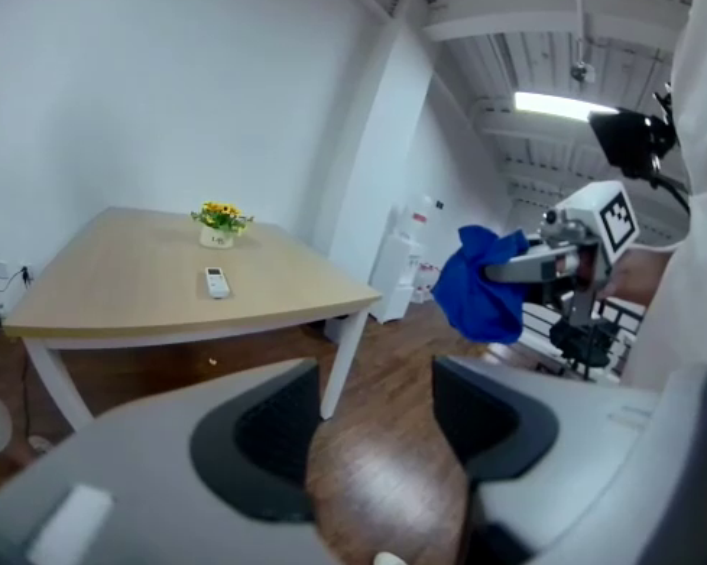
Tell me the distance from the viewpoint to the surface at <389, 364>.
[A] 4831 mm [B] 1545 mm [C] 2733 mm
[B]
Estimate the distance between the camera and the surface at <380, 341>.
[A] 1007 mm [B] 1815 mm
[B]
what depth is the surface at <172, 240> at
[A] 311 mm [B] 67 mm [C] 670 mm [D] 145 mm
[C]
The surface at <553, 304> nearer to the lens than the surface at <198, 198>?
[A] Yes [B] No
[A]
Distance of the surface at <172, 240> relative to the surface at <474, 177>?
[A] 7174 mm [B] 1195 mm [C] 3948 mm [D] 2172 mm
[C]
